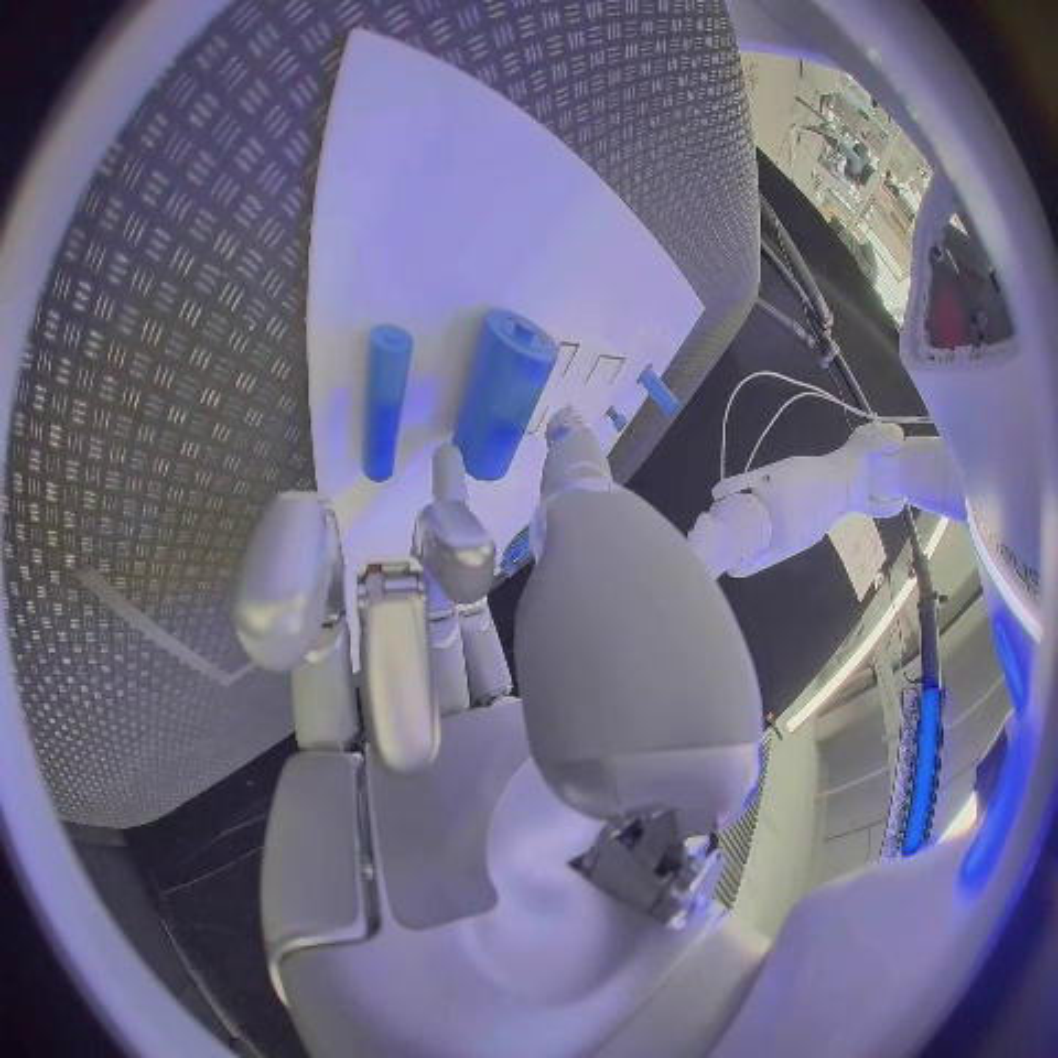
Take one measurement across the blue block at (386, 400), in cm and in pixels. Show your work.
Actual span: about 5.0 cm
Edge pixels: (381, 479), (391, 327)
Span in the image = sqrt((391 - 381)^2 + (479 - 327)^2) = 152 px
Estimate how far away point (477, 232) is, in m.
0.085
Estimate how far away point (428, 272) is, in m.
0.085
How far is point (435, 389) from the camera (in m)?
0.125
